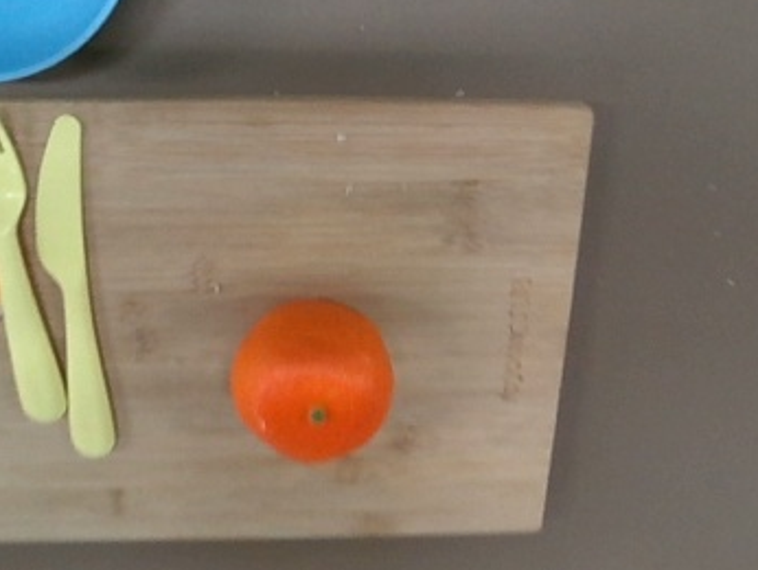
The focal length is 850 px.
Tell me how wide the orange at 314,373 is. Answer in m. 0.071 meters
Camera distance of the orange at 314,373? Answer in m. 0.371 meters
